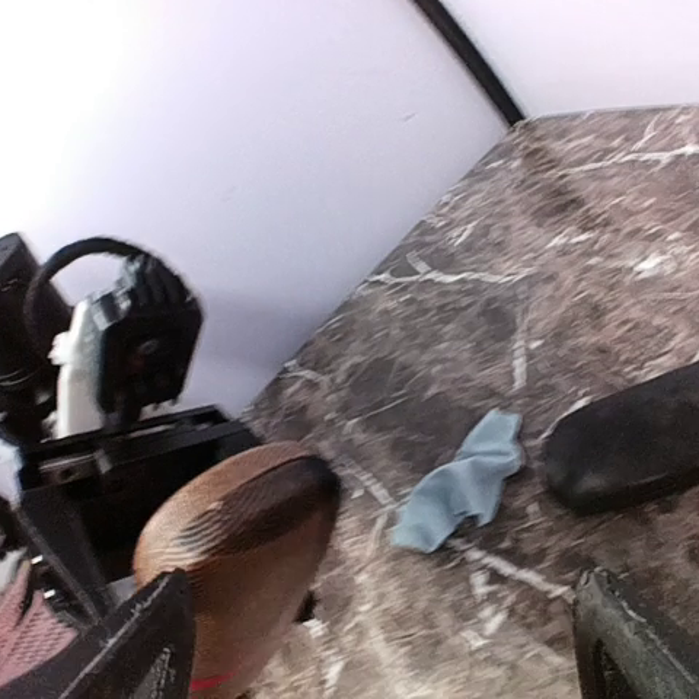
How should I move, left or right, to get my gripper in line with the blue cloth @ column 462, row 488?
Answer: I'm going with right.
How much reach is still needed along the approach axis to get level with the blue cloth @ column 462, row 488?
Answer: About 17.9 centimetres along the axis.
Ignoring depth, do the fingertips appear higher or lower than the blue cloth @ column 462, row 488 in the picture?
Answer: In the picture, the fingertips appear lower than the blue cloth @ column 462, row 488.
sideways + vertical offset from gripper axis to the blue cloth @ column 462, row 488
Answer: Shift 5.0 centimetres to the right and 12.5 centimetres down.
